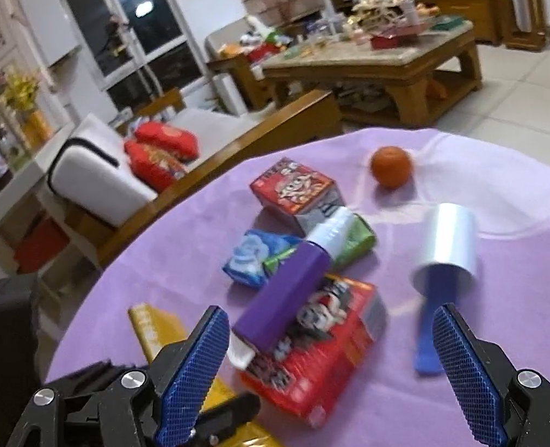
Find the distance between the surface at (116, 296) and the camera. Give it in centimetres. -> 35.4
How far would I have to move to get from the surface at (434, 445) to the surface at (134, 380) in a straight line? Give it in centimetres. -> 14.6
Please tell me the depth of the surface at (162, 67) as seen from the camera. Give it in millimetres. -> 3194
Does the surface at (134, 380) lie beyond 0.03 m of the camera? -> Yes.
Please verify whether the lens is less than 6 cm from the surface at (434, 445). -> No.
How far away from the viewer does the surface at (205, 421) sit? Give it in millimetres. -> 144
